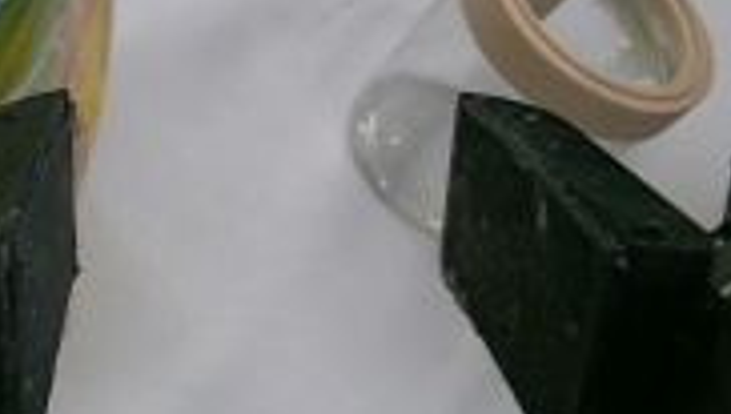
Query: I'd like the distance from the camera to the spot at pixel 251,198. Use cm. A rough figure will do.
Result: approx. 30 centimeters
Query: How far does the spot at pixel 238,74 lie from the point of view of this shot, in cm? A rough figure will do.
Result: approx. 32 centimeters
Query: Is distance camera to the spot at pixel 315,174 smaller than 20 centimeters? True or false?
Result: false
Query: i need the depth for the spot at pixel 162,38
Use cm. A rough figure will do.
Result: approx. 31 centimeters
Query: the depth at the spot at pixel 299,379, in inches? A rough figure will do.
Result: approx. 11 inches
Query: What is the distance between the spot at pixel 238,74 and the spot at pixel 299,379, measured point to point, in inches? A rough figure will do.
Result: approx. 5 inches
